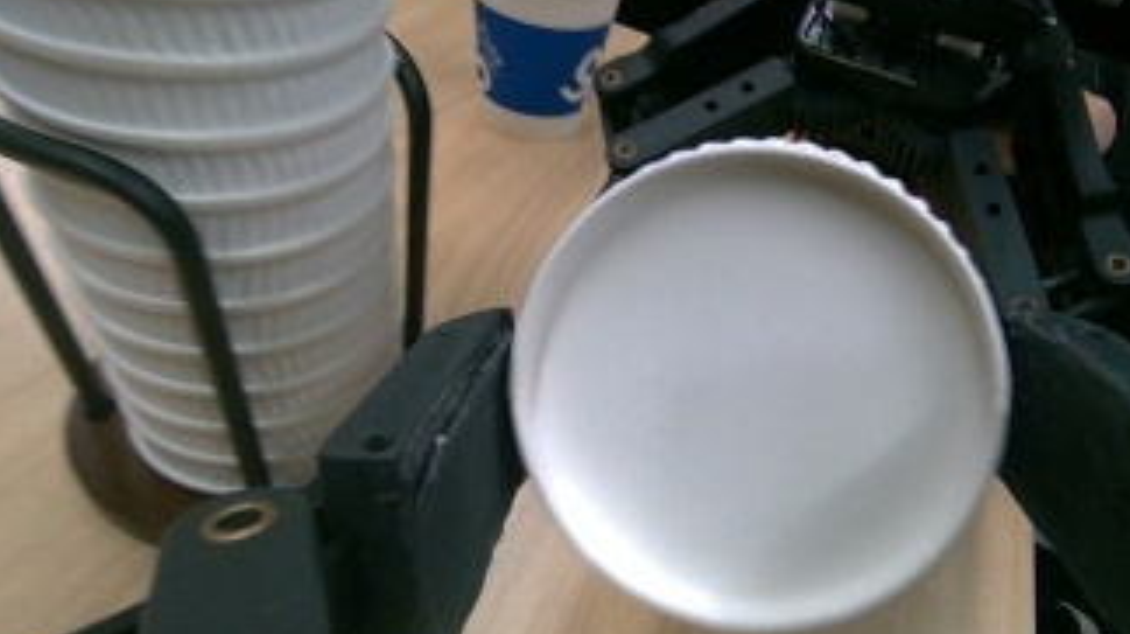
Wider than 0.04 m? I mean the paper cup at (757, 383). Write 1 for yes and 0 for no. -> 1
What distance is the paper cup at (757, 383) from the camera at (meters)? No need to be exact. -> About 0.09 m
